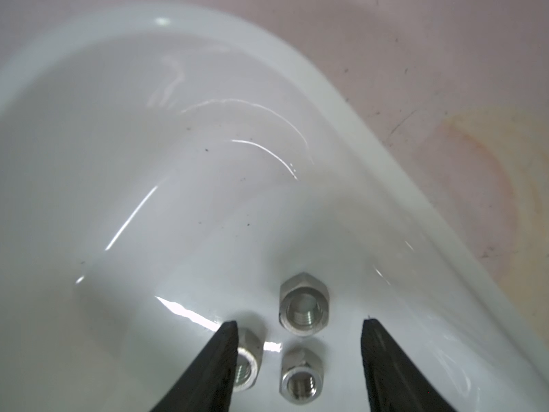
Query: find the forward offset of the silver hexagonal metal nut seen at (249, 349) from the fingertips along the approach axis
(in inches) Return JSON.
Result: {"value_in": 0.4}
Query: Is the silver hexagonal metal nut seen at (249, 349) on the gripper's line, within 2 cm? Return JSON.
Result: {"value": false}
